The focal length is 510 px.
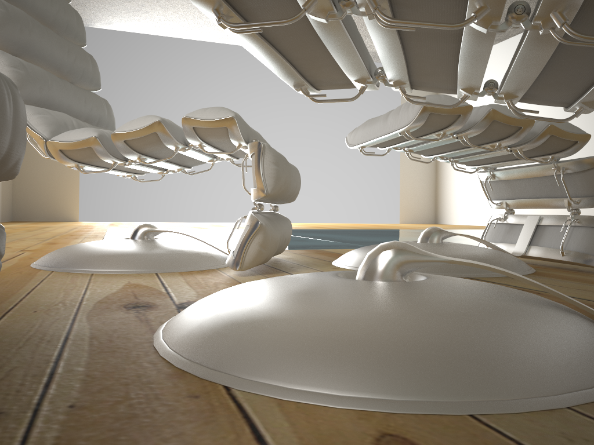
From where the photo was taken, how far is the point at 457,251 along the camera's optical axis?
130 centimetres

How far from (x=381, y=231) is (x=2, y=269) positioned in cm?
334

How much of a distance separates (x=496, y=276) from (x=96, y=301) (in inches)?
34.5

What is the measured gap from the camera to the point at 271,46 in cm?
64

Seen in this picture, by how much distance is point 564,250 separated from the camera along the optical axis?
136 centimetres

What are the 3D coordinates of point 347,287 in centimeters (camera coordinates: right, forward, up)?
(6, 57, -9)

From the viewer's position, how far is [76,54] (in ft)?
5.10

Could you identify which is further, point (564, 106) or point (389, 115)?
point (389, 115)

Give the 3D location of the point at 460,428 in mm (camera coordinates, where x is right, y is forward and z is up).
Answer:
(110, 346, -149)

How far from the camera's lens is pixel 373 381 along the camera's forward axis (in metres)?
0.39

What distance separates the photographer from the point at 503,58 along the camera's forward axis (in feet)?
22.2

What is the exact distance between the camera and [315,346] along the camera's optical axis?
0.43 metres

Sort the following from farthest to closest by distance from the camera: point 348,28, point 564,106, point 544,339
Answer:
point 564,106 → point 348,28 → point 544,339

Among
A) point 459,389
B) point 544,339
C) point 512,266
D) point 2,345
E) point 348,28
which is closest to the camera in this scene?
point 459,389

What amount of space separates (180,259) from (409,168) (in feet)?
23.2

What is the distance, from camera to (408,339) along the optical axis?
43 cm

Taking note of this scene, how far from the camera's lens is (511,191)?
1.62 metres

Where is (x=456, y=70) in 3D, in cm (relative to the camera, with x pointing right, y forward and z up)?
(21, 67, 18)

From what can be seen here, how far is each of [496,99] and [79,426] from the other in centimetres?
67

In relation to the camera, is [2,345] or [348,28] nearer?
[2,345]

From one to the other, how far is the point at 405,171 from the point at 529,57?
24.8ft

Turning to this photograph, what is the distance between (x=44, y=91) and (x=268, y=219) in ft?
2.13

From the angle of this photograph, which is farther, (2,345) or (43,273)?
(43,273)
